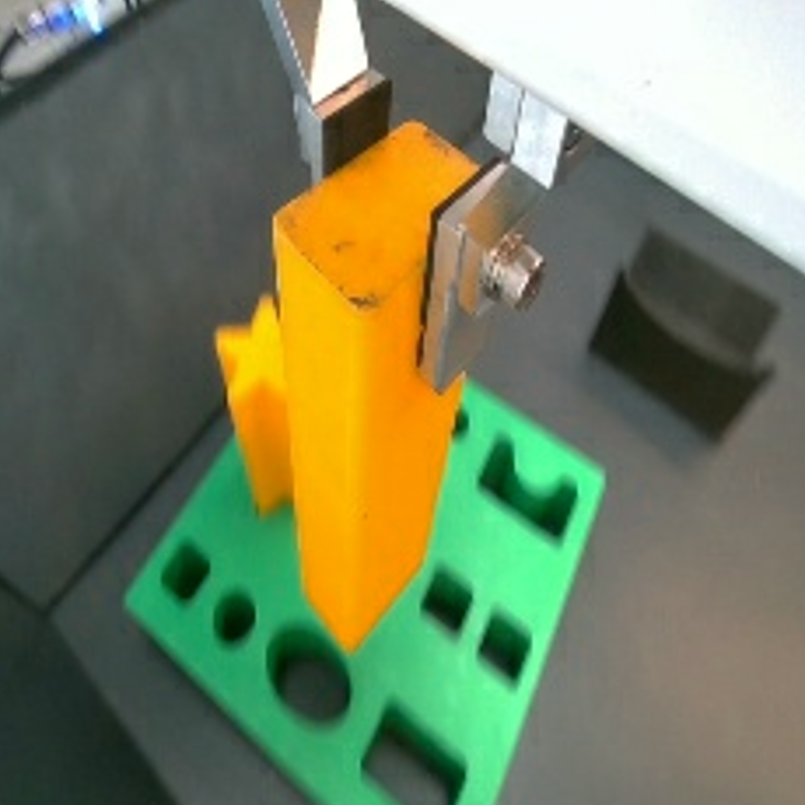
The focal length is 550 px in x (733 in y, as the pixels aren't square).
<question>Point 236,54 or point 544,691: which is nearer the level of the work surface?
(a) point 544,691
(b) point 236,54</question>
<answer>(a) point 544,691</answer>
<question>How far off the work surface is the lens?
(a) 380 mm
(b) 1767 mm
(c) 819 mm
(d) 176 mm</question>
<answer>(a) 380 mm</answer>
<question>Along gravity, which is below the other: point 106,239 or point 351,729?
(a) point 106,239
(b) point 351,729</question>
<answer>(b) point 351,729</answer>
